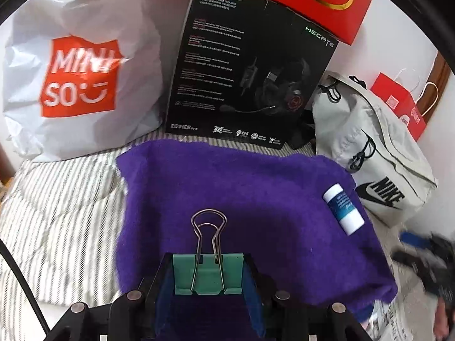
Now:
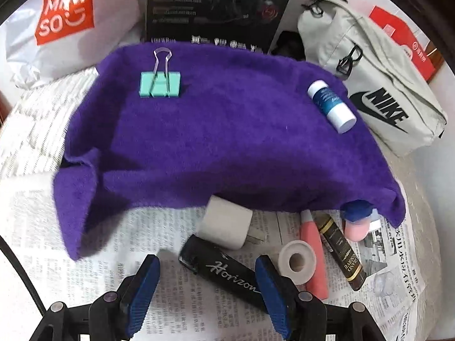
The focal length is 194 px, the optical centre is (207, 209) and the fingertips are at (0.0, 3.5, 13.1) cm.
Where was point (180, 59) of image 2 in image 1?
[214, 167]
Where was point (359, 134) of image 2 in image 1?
[365, 232]
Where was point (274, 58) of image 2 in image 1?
[299, 161]
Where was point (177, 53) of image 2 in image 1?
[209, 159]
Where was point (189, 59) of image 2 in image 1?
[222, 168]
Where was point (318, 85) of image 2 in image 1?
[334, 191]
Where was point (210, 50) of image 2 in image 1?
[241, 156]
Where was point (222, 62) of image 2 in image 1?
[252, 170]
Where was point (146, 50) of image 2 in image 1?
[174, 150]
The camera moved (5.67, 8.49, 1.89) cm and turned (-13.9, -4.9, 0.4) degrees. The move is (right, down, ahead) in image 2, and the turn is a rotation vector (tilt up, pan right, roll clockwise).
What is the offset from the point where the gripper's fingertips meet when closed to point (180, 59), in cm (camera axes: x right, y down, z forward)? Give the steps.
Same point in image 1: (214, 167)
Lens distortion: too large to triangulate
Depth ≈ 18.8 cm
Right of the camera ≈ -3.4 cm
Down from the camera ≈ -18.8 cm
From the fingertips = (right, down, depth) − fingertips = (-3.4, -18.8, 18.8) − (0.0, 3.5, 13.1) = (-3.4, -22.3, 5.7) cm
If I closed now, would that point be between the fingertips? no
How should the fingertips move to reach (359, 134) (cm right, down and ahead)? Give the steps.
Same point in image 1: (365, 232)
Lens distortion: too large to triangulate
Depth ≈ 19.2 cm
Right of the camera ≈ 21.1 cm
Down from the camera ≈ -10.4 cm
From the fingertips = (right, down, depth) − fingertips = (21.1, -10.4, 19.2) − (0.0, 3.5, 13.1) = (21.1, -13.9, 6.1) cm
If I closed now, would that point be between the fingertips? no
